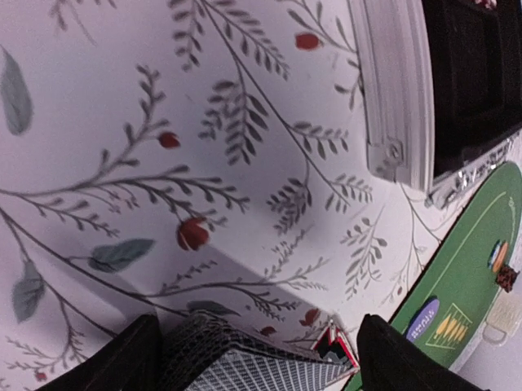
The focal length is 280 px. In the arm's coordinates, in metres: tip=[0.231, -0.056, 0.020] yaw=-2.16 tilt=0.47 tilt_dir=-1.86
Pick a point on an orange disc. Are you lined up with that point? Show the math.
Orange disc: at (495, 268)
Spot straight below the gripper: (258, 331)
Error right in the picture ≈ 0.403 m
Error up in the picture ≈ -0.126 m, after correcting for the viewing angle (in raw pixels, the point is above the landing spot)
Picture right, in the arm's axes = (cos(yaw), sin(yaw)) = (cos(-2.16), sin(-2.16)) = (-0.556, -0.831)
Picture up, in the arm's axes = (-sin(yaw), cos(yaw)) = (0.831, -0.556)
Move = error right · picture right + error up · picture up = 0.403 · (-0.556, -0.831) + (-0.126) · (0.831, -0.556) = (-0.329, -0.265) m
Target = tip + move = (0.231, -0.056) + (-0.329, -0.265) = (-0.098, -0.321) m
Length of the move = √((-0.329)² + (-0.265)²) = 0.422 m
Lined up (within 0.02 m)? 0.422 ≥ 0.02, so no
